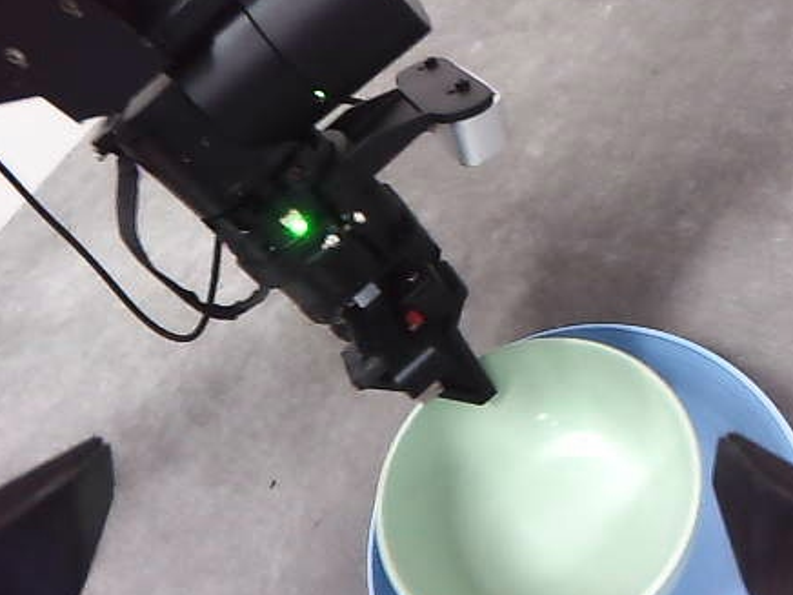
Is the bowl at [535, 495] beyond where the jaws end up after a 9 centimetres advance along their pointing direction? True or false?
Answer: true
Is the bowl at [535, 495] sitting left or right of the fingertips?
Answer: right
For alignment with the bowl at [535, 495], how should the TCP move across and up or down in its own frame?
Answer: 5.5 centimetres right, then 15.9 centimetres down
